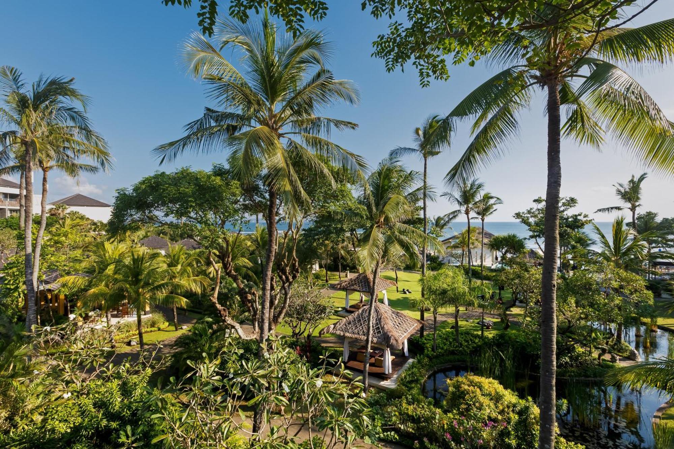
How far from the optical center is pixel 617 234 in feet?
49.8

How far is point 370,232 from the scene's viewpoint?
10445 mm

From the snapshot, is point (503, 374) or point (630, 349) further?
point (630, 349)

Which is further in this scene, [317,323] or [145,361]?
[317,323]

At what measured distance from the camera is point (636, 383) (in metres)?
5.38

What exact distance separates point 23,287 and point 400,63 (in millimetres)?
17061

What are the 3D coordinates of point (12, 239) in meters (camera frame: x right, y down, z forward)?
(-20.25, 0.95, 18.36)

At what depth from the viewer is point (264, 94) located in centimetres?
850

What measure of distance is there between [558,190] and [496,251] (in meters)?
30.0

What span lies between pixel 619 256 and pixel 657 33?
14.8 m

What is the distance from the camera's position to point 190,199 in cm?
837

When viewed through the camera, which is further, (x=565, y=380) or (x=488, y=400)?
(x=565, y=380)

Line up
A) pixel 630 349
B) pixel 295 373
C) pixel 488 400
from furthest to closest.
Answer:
pixel 630 349 > pixel 488 400 > pixel 295 373

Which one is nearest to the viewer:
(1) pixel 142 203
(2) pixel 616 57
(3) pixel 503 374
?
(2) pixel 616 57

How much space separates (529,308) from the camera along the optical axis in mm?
12180

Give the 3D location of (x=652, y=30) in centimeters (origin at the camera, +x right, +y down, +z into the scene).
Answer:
(499, -307, 464)

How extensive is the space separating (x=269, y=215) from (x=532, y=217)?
27037mm

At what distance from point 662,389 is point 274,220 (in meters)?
9.28

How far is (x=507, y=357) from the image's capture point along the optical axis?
1156 centimetres

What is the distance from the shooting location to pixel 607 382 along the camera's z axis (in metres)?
5.91

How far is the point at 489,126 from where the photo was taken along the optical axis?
22.2 feet

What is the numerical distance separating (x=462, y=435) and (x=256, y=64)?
1086 cm

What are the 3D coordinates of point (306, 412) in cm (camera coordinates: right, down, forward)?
(-54, 328, 513)
